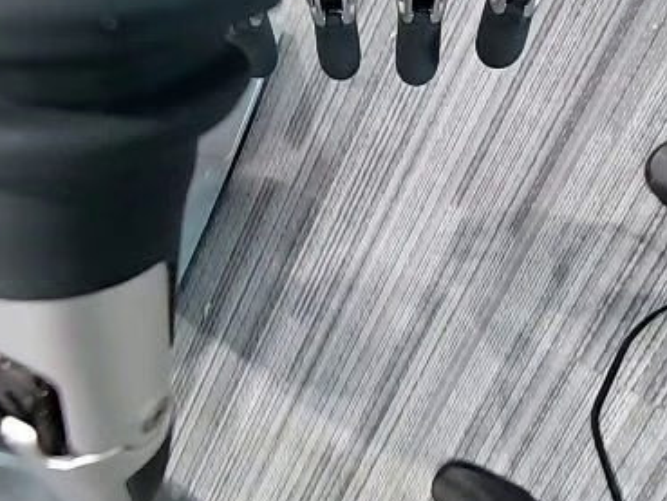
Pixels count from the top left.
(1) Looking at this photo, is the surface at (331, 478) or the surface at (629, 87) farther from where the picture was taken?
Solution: the surface at (331, 478)
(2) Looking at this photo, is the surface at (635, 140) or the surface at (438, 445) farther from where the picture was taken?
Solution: the surface at (438, 445)
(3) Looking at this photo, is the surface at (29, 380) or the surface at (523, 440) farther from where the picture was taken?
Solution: the surface at (523, 440)
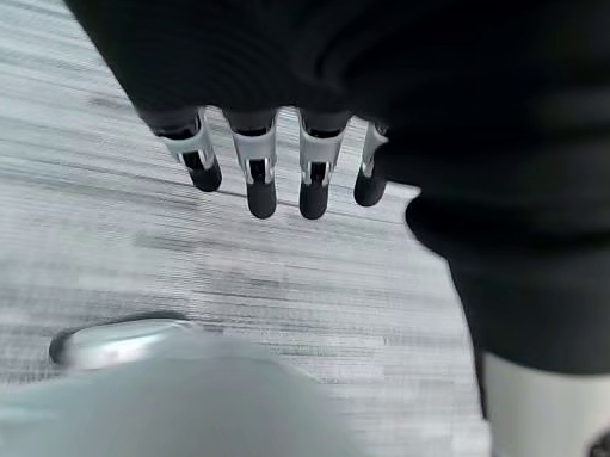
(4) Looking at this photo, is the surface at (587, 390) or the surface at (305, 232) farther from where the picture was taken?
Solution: the surface at (305, 232)
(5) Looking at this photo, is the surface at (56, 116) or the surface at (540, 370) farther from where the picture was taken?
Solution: the surface at (56, 116)
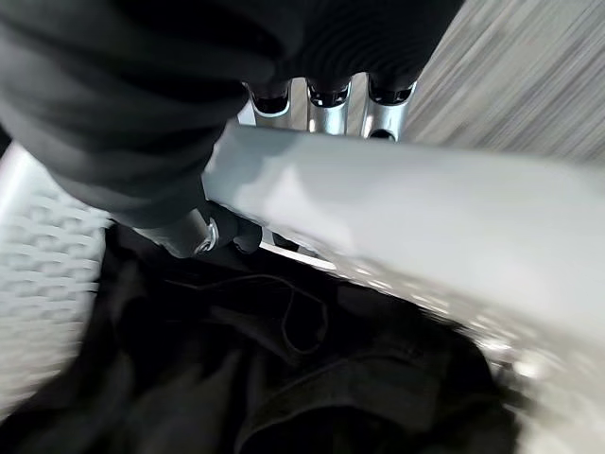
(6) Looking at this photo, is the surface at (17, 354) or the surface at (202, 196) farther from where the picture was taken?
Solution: the surface at (17, 354)
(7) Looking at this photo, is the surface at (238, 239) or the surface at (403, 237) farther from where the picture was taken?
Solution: the surface at (238, 239)
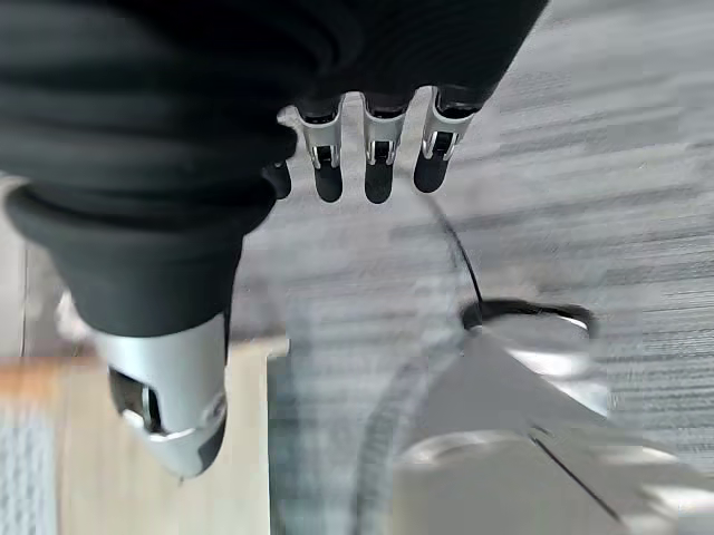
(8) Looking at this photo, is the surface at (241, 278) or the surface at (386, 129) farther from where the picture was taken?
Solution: the surface at (241, 278)
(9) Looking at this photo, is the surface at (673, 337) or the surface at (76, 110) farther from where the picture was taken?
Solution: the surface at (673, 337)
